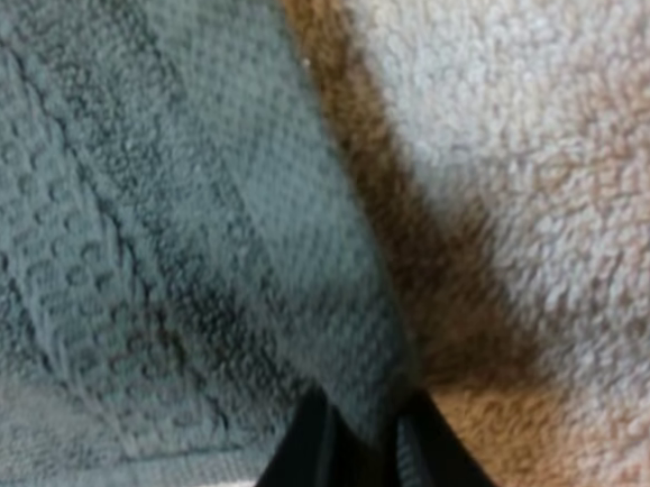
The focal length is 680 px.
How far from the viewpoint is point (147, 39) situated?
114mm

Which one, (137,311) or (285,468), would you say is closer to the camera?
(285,468)

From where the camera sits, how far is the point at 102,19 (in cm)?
11.4

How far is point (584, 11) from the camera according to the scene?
8.6 centimetres

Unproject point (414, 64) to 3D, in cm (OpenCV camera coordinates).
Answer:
(1.2, -2.4, 9.4)

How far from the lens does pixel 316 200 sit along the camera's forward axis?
0.112 metres

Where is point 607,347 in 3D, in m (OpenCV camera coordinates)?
(0.041, 0.015, 0.100)

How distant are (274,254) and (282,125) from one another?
2.2cm

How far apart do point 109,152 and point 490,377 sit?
0.245 feet

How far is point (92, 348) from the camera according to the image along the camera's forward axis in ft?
0.441

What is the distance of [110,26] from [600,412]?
99 millimetres

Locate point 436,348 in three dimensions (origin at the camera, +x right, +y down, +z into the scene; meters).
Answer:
(0.018, 0.017, 0.107)

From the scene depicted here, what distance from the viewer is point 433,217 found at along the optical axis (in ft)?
0.330

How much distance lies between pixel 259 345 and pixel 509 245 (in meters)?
0.050

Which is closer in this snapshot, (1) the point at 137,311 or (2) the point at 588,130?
(2) the point at 588,130

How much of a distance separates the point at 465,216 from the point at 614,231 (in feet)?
0.066

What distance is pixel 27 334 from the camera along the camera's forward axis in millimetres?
137

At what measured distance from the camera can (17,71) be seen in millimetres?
119

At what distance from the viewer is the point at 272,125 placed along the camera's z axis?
112 mm

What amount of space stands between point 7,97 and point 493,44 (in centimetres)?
8.3
